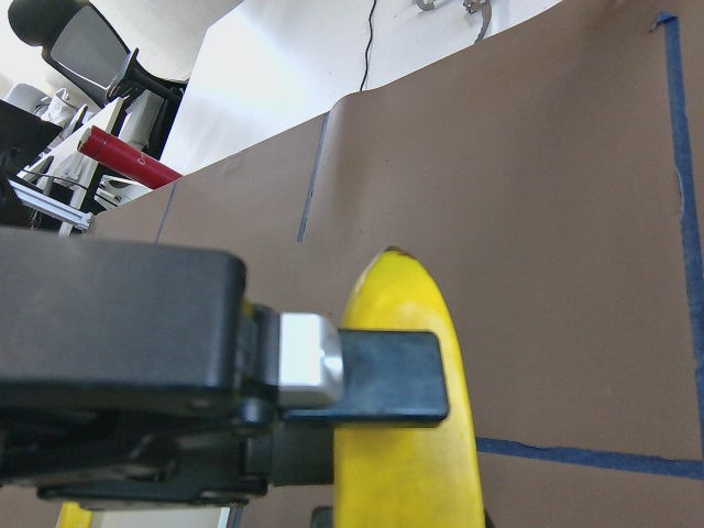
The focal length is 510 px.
Tell me how far it is between point (485, 219) and point (179, 125). Use inches. Use a full sentence.
Measured point to point, point (485, 219) and point (179, 125) are 43.8 inches apart.

How much deeper does point (179, 125) sit in the image than point (681, 340)? Use inches. Use a full sentence.
The camera's distance to point (179, 125) is greater than its distance to point (681, 340) by 40.6 inches.

What's the 3D distance point (130, 163) to point (681, 340)? Use inches. Use a full sentence.
Measured point to point, point (130, 163) and point (681, 340) are 41.1 inches apart.

Need the farther of point (485, 219) and point (672, 112) from the camera. Use a full sentence.
Looking at point (485, 219) and point (672, 112), the one further back is point (485, 219).

Please tell me the depth of point (130, 163) as seen from the camera. Use inches. Use a full sentence.
Point (130, 163) lies at roughly 42.1 inches from the camera.

Please determine how far apart point (672, 112) and point (470, 451) are. Use inches. Use a full sentence.
The actual distance between point (672, 112) and point (470, 451) is close to 14.0 inches.

Which is further into the scene, point (559, 231) or point (470, 451)? Use a full sentence.
Comparing point (470, 451) and point (559, 231), the more distant object is point (559, 231).

